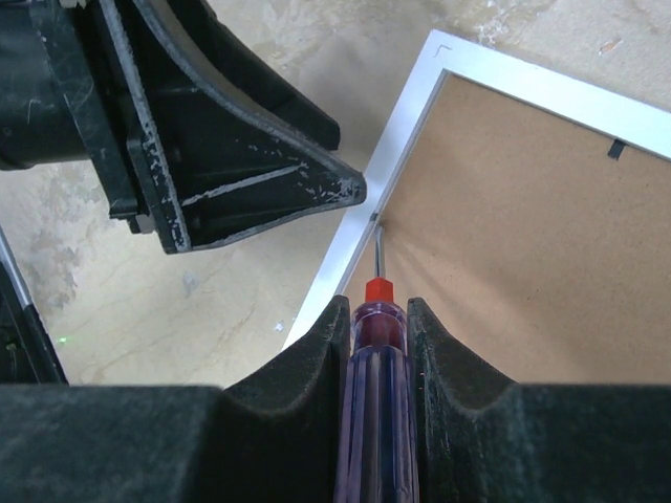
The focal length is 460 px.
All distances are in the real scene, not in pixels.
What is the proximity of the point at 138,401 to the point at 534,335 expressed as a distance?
18.7 cm

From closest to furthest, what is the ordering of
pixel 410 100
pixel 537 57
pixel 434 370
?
pixel 434 370 → pixel 537 57 → pixel 410 100

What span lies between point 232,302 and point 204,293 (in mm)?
26

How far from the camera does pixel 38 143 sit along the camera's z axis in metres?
0.17

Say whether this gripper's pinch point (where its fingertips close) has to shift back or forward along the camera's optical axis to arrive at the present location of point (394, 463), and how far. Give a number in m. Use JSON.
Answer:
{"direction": "back", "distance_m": 0.051}

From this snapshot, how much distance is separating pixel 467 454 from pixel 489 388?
25 mm

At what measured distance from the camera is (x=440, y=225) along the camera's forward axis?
0.709ft

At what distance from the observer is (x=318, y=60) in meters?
0.27

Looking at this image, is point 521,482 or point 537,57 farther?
point 537,57

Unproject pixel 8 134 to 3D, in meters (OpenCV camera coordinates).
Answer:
(-0.113, -0.040, 0.170)

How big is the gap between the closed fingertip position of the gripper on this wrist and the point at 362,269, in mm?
95

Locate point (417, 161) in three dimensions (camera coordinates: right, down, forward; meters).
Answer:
(0.041, -0.045, 0.225)

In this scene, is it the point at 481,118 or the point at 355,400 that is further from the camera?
the point at 481,118

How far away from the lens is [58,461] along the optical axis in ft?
0.11

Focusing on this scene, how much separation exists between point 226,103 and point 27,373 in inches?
15.60

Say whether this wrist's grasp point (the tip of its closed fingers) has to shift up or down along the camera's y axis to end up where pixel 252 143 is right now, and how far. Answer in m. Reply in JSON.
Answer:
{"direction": "up", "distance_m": 0.059}

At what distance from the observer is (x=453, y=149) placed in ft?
0.70

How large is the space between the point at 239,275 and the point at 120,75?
165mm

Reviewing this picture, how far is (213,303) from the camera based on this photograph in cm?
31.5

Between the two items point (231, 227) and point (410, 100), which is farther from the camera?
point (410, 100)

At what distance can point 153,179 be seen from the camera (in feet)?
0.54

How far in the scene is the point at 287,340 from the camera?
0.903 ft

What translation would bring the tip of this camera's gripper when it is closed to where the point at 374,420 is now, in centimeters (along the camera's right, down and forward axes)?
(-0.5, 2.2, -4.3)

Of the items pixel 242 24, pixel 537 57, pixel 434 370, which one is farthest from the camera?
pixel 242 24

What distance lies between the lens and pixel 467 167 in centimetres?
21.0

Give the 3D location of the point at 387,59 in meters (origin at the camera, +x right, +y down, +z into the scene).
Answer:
(0.028, -0.102, 0.241)

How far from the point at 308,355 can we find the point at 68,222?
1.301 feet
